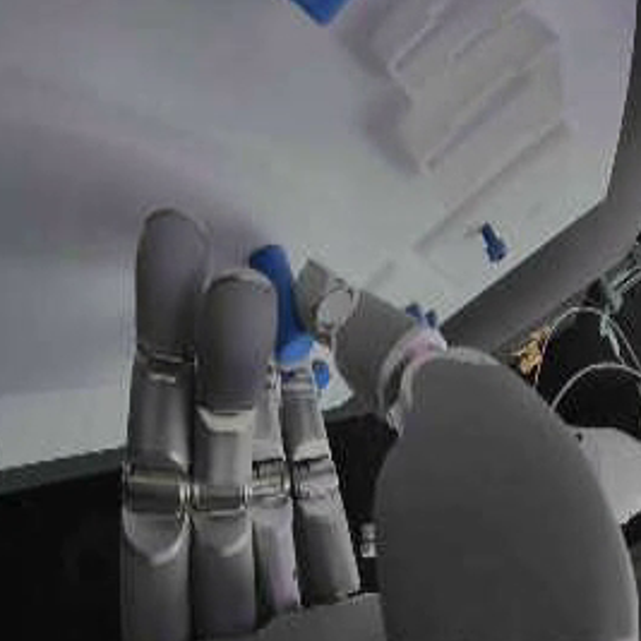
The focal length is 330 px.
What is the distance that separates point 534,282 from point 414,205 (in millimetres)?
313

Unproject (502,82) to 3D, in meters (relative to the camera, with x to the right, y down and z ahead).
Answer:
(0.073, -0.086, 0.115)

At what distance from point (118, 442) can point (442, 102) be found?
272 millimetres

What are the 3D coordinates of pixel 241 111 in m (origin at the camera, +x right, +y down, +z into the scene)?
(-0.025, -0.053, 0.096)

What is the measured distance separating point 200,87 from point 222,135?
16 mm

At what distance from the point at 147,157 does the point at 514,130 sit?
0.162 metres

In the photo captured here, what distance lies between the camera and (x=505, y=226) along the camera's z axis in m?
0.212

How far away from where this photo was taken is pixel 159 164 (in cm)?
9.6

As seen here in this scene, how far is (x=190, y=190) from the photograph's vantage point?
0.356 ft

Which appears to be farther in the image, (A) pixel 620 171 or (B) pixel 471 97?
(A) pixel 620 171

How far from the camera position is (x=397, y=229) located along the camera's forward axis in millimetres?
179

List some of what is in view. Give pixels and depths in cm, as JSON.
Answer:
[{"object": "board", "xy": [154, 126], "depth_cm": 8.6}]

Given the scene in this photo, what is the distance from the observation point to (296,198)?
13.4 cm

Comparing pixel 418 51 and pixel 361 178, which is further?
pixel 361 178

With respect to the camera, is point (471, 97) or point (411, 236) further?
point (411, 236)

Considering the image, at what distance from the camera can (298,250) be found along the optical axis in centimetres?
16.0

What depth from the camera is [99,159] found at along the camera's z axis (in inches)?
3.31

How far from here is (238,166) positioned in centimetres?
11.1
